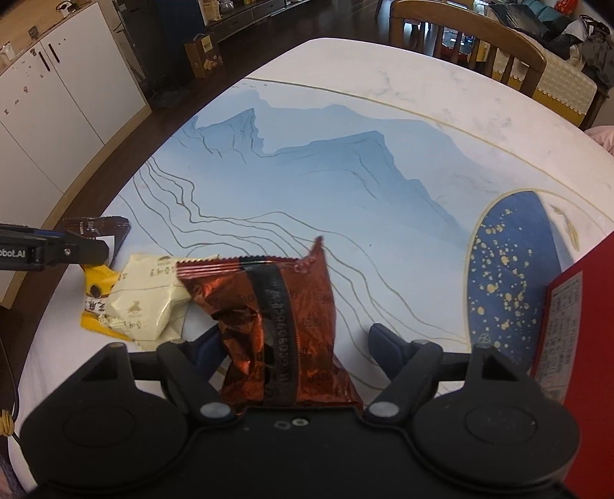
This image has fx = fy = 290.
Operator: Give the depth of point (484, 220) relative to the camera. Report lengths in m. Leave out the unit.
Robot: 0.196
Operator: Camera-to-point (312, 62) range in m? Leave out the unit.
Robot: 0.320
Operator: What is the Euclidean distance between point (484, 220) and point (217, 212) in m? Leave out the unit.
Robot: 0.216
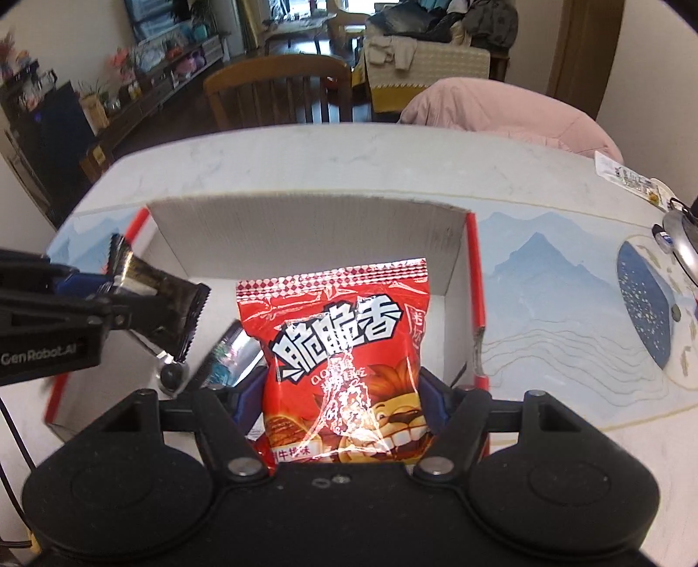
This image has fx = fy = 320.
Operator: Give the depth of point (364, 387) relative to the camera. Report lengths in m. Leave out the unit.
Robot: 0.124
Operator: Camera-to-point (436, 235) range in m? Leave out the unit.
Robot: 0.240
Operator: What is the Euclidean distance between point (326, 75) and point (329, 388) in m? Leave out the unit.
Robot: 0.899
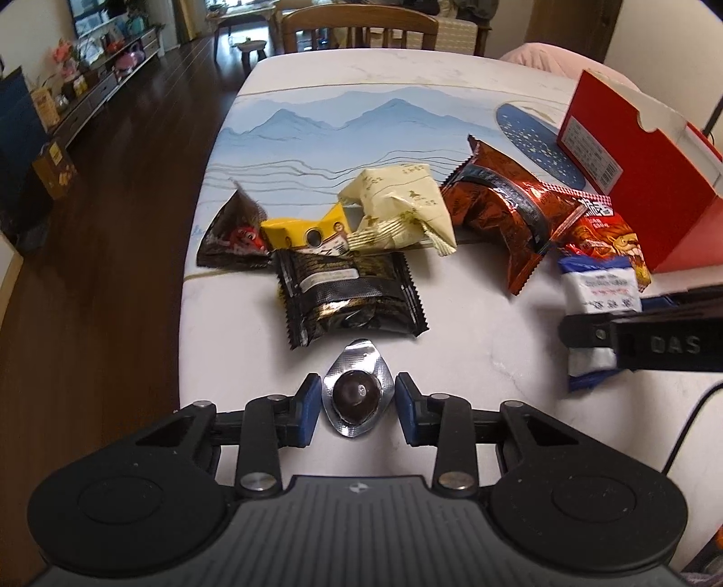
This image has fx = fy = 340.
Operator: Give the depth of point (95, 138) relative to the camera. Report lengths in m. Leave out the unit.
Robot: 1.703
Operator: Camera-to-point (150, 157) range in m? Leave out the unit.
Robot: 1.536
Operator: What is the Euclidean distance between point (150, 157) and point (95, 138) in m? Leave out the unit.
Robot: 0.855
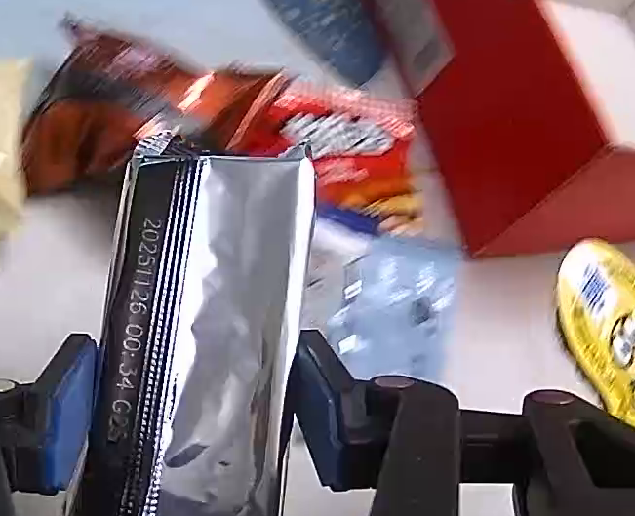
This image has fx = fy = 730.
Operator: Give the depth of point (603, 457) relative to the camera. Report lengths in m. Leave out the unit.
Robot: 0.092
Operator: Camera-to-point (344, 106) range in m? Leave out the unit.
Robot: 0.352
Operator: What is the Euclidean distance between point (235, 338) and point (156, 250) in m? Leave out the unit.
Robot: 0.024
